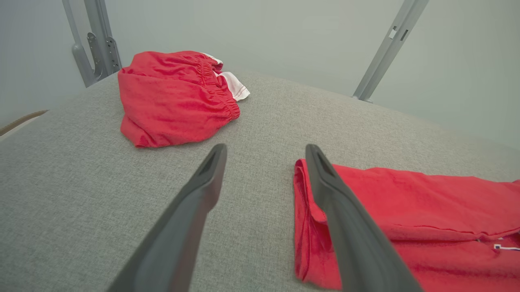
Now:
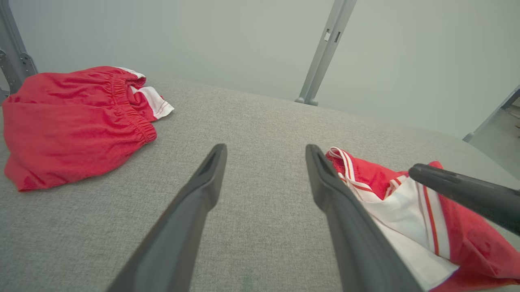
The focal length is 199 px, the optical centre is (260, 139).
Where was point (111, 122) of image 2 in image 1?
[206, 98]
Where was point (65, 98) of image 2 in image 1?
[166, 75]
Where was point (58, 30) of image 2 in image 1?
[139, 17]
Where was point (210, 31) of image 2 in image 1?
[273, 24]
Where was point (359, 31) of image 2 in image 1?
[430, 30]
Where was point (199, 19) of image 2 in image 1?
[264, 12]
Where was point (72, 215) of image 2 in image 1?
[177, 172]
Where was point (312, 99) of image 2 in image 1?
[366, 99]
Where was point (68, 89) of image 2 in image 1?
[168, 67]
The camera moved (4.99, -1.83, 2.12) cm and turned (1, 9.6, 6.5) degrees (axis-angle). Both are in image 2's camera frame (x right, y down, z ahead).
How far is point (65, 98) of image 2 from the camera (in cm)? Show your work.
Match in image 1: (166, 75)
Lens distortion: too large to triangulate
Depth: about 22.3 cm
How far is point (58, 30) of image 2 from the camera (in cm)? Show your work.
Match in image 1: (139, 17)
Lens distortion: too large to triangulate
Depth: about 53.5 cm
